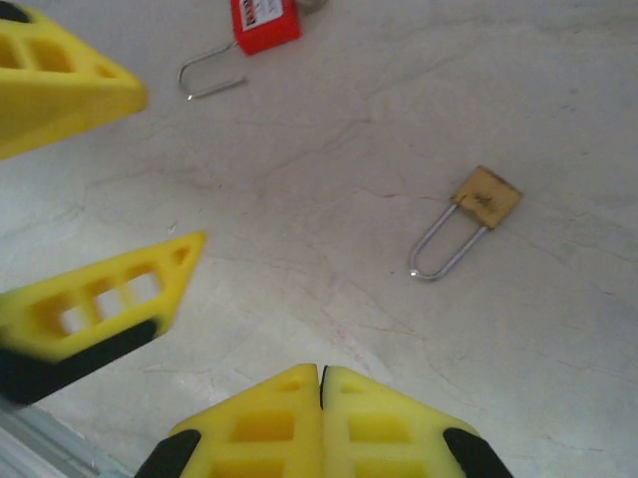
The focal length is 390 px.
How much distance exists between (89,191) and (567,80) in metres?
0.350

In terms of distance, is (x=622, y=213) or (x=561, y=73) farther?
(x=561, y=73)

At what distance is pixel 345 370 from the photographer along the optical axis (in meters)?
0.087

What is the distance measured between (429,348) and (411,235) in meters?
0.067

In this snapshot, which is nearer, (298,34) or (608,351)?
(608,351)

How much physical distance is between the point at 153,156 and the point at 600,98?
303 mm

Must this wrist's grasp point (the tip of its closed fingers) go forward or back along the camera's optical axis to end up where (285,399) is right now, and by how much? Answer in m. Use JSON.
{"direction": "back", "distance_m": 0.019}

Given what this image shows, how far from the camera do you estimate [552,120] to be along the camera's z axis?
229 millimetres

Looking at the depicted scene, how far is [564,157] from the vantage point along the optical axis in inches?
8.80

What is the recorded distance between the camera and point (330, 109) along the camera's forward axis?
27.0 centimetres

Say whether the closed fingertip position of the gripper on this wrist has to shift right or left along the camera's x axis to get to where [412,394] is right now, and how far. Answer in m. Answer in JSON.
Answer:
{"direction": "right", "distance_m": 0.055}

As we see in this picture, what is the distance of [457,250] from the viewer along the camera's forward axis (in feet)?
0.760

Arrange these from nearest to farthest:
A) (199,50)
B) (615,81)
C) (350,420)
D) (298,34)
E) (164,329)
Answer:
(350,420) → (164,329) → (615,81) → (298,34) → (199,50)

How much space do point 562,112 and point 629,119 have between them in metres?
0.033

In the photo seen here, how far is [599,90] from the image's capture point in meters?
0.225

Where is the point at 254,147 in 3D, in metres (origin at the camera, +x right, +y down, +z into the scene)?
(-0.043, -0.066, 0.281)

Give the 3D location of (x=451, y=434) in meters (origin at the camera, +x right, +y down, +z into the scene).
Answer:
(0.022, 0.031, 0.062)

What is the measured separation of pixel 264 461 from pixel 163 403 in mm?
242

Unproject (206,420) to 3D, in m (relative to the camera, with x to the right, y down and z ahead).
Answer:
(-0.018, 0.031, 0.067)

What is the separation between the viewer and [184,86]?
308 mm

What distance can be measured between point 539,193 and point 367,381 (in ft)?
0.637

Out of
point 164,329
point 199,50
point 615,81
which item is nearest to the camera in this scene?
point 164,329

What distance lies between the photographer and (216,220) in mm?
279

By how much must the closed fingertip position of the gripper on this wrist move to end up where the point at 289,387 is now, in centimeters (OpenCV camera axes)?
(-0.7, -0.5, -1.3)

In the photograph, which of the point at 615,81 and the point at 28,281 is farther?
the point at 28,281

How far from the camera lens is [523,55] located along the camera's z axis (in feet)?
0.787

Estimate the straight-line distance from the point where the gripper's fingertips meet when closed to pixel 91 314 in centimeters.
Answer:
6.1
